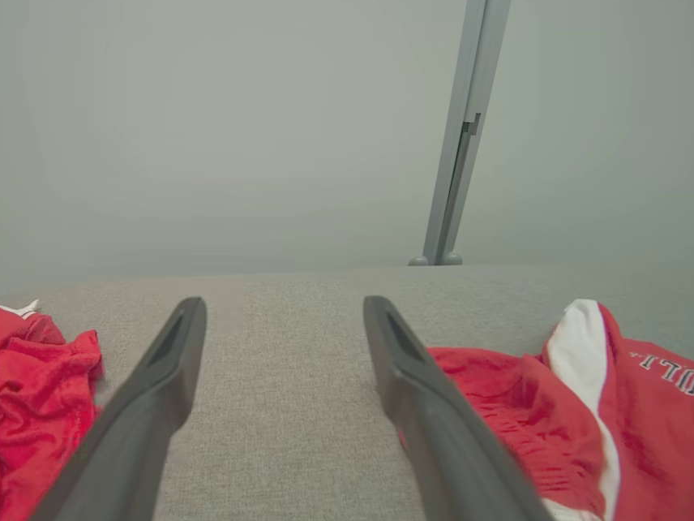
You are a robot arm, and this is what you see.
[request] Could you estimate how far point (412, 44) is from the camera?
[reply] Roughly 25.4 inches.
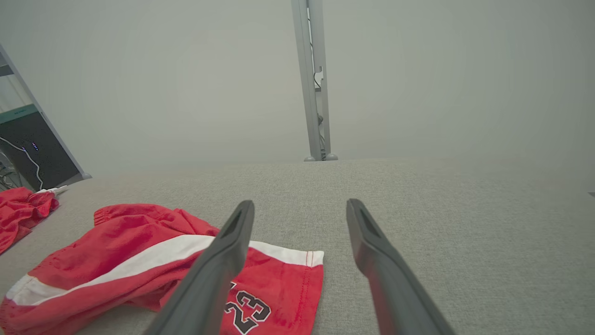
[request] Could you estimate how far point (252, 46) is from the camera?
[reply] Roughly 24.2 inches.
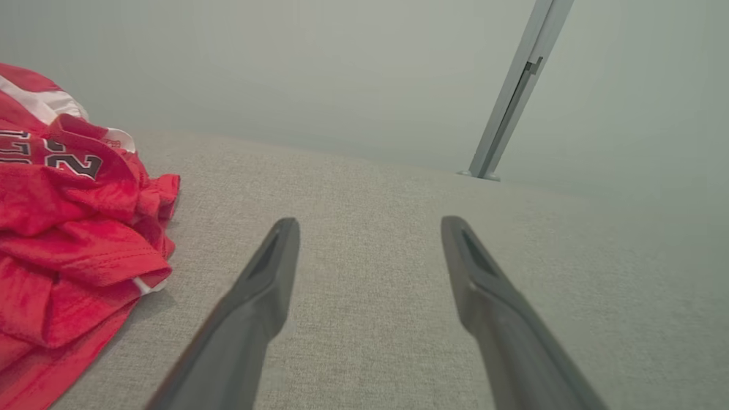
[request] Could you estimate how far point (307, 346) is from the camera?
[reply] Roughly 8.9 inches.
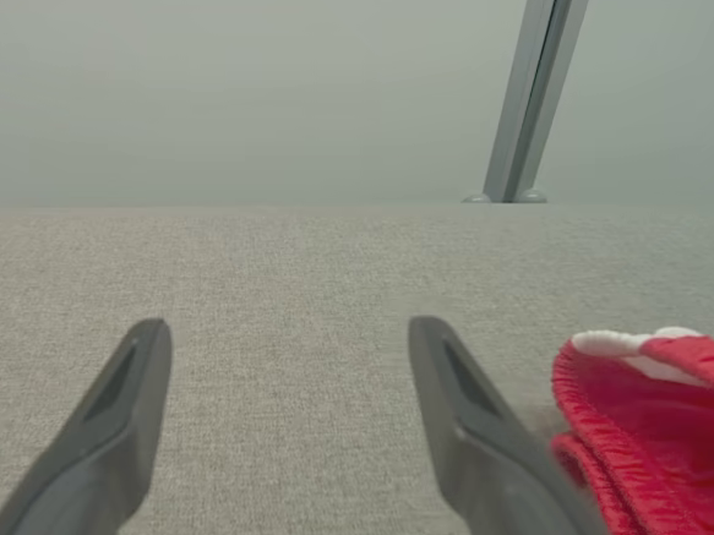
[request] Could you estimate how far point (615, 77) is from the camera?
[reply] Roughly 27.5 inches.
